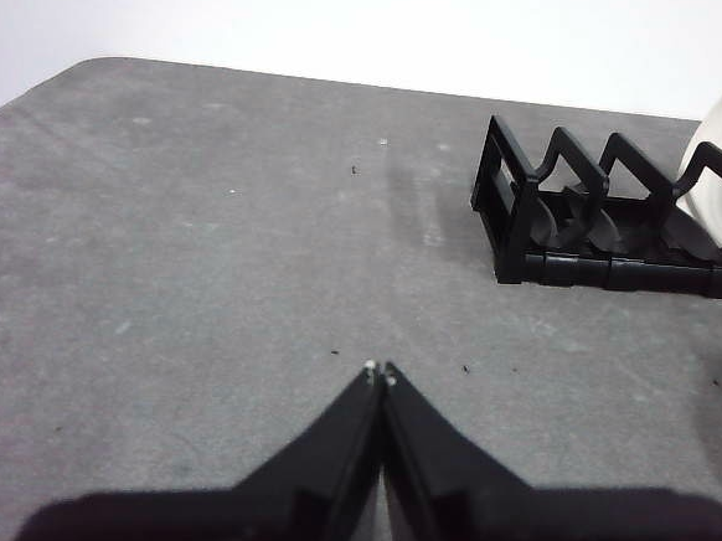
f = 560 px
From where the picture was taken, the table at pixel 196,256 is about 14.9in away.
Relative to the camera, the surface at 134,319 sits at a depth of 12.7in.
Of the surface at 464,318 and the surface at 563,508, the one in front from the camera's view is the surface at 563,508.
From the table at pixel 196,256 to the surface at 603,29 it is 23.9in.
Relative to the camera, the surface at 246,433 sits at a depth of 10.4in.
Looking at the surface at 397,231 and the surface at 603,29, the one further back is the surface at 603,29.
